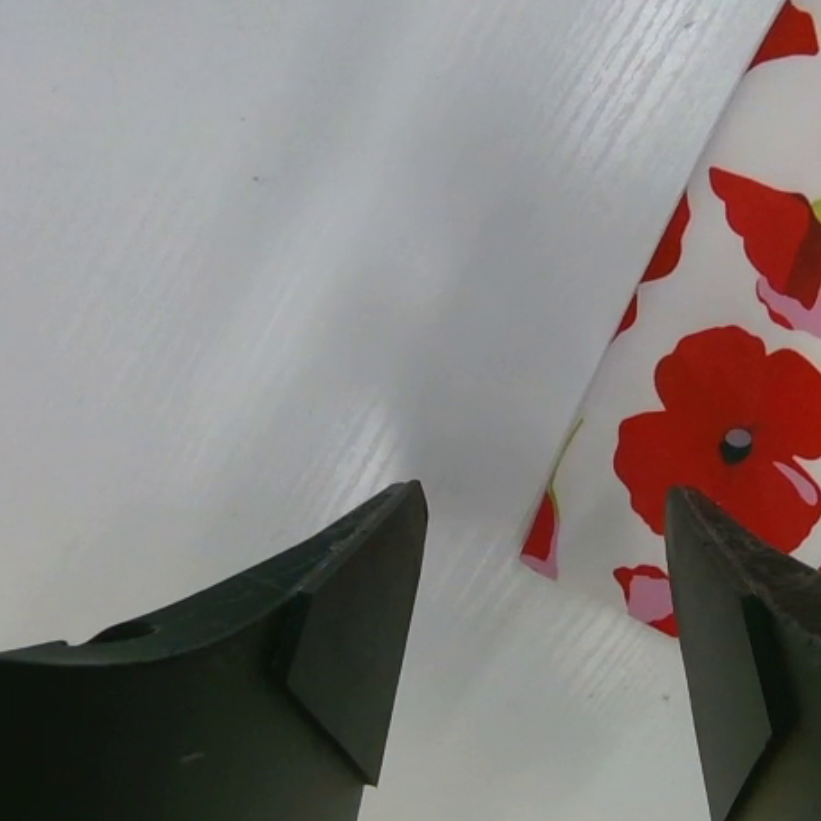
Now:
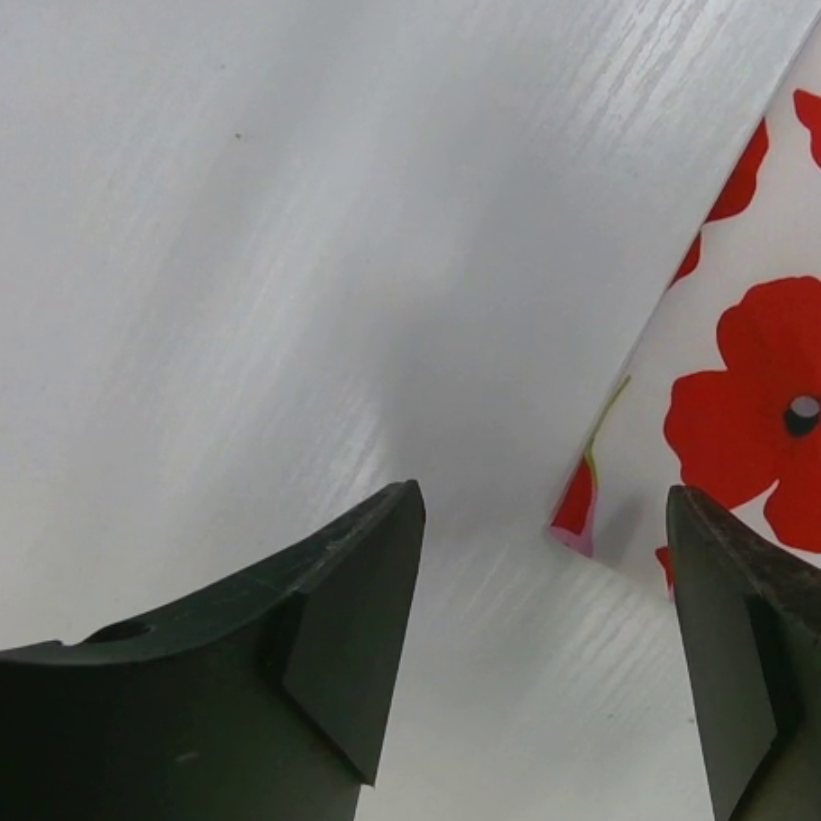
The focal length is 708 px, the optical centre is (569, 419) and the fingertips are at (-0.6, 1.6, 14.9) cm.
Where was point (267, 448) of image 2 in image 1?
[281, 452]
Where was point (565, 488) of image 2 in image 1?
[532, 518]
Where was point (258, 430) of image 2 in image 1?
[273, 435]
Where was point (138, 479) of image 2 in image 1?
[162, 483]
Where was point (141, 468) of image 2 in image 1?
[166, 473]
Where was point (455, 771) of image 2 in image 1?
[438, 769]
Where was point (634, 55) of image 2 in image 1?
[601, 105]
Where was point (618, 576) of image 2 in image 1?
[580, 595]
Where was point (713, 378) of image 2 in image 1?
[654, 418]
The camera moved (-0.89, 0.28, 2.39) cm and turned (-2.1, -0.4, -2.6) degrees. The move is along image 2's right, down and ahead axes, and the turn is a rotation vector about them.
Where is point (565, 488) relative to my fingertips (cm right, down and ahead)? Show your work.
Same point in image 1: (532, 518)
Lens distortion: small
Without the rotation = (532, 518) rotated by (2.1, 0.4, 2.6) degrees = (533, 490)
Parallax in x = 533 − 565 = -32 px
Pixels from centre = 533 − 569 = -36 px
Depth = (focal length × move right − pixels from centre × move ahead) / parallax = (708 × (-0.89) − (-36) × 2.39) / (-32) = (-630.12 − (-86.04)) / (-32) = -544.08 / (-32) = 17.0 cm
Right of the camera = (x − centre x) × depth / focal length = (565 − 569) × 17.0 / 708 = -0.1 cm
Down from the camera = (y − centre y) × depth / focal length = (488 − 419) × 17.0 / 708 = 1.7 cm
From the fingertips = (right, down, depth) − fingertips = (-0.1, 1.7, 17.0) − (-0.6, 1.6, 14.9) = (0.5, 0.1, 2.1) cm
Between the fingers? maybe
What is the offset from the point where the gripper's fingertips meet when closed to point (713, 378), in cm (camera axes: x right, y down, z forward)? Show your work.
Same point in image 1: (654, 418)
Lens distortion: small
Without the rotation = (654, 418) rotated by (2.1, 0.4, 2.6) degrees = (660, 396)
Parallax in x = 660 − 713 = -53 px
Pixels from centre = 660 − 569 = 91 px
Depth = (focal length × move right − pixels from centre × move ahead) / parallax = (708 × (-0.89) − 91 × 2.39) / (-53) = (-630.12 − 217.49) / (-53) = -847.61 / (-53) = 16.0 cm
Right of the camera = (x − centre x) × depth / focal length = (713 − 569) × 16.0 / 708 = 3.3 cm
Down from the camera = (y − centre y) × depth / focal length = (378 − 419) × 16.0 / 708 = -0.9 cm
From the fingertips = (right, down, depth) − fingertips = (3.3, -0.9, 16.0) − (-0.6, 1.6, 14.9) = (3.9, -2.5, 1.1) cm
Between the fingers? no
